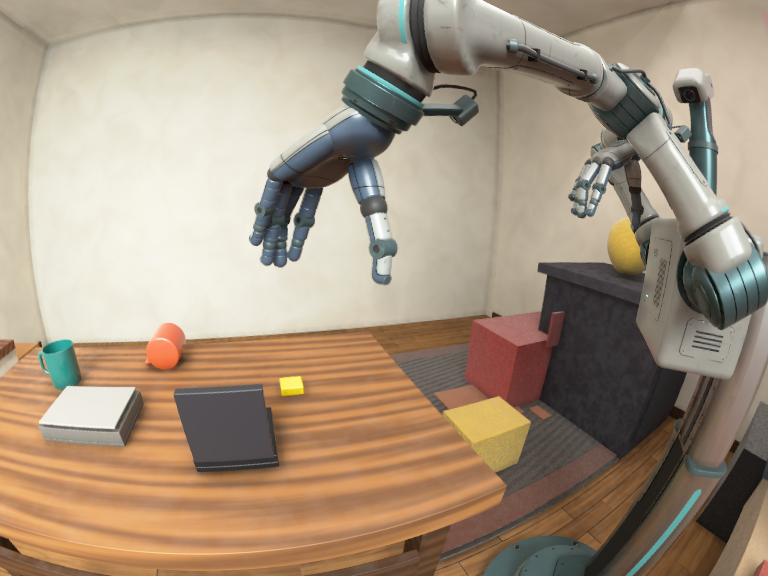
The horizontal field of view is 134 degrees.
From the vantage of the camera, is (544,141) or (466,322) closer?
(544,141)

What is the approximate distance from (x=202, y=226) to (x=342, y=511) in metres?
2.674

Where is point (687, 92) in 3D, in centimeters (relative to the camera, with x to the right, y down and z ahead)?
(51.5, -33.2, 31.5)

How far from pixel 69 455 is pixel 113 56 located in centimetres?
329.2

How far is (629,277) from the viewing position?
1581 millimetres

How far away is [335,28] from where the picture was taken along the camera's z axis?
7.751 feet

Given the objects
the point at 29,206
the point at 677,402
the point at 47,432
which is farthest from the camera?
the point at 29,206

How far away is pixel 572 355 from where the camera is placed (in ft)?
5.479

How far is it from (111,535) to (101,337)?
10.097 ft

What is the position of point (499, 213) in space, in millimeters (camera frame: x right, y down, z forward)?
(1264, -815, 3391)

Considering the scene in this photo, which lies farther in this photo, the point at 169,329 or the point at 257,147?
the point at 257,147

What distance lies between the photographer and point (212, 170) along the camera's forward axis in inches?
93.29

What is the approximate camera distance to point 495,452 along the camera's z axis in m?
1.266

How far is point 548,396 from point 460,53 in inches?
83.47

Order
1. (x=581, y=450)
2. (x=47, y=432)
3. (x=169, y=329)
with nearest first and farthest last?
(x=47, y=432), (x=169, y=329), (x=581, y=450)

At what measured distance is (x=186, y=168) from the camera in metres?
2.280

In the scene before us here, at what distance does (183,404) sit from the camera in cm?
37.5

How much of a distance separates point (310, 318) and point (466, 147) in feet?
7.628

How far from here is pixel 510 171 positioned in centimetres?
314.8

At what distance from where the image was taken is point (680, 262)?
348mm

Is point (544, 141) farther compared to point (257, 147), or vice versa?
point (544, 141)

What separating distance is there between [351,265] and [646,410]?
257.1 cm

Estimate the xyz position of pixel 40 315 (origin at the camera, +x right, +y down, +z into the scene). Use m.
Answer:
(-3.353, 0.268, 1.944)
